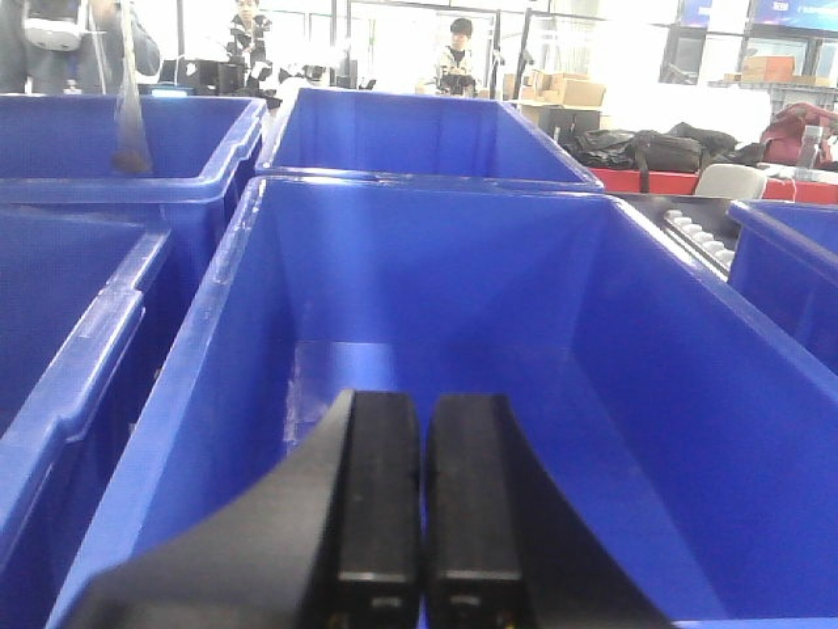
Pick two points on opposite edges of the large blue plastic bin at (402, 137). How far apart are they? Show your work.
Actual size ~ 34.6 cm
Endpoints: (272, 130), (557, 146)
Size in pixels = sqrt((557 - 272)**2 + (146 - 130)**2) = 285 px
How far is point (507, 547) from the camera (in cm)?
7.7
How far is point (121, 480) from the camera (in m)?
0.245
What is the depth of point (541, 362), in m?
0.650
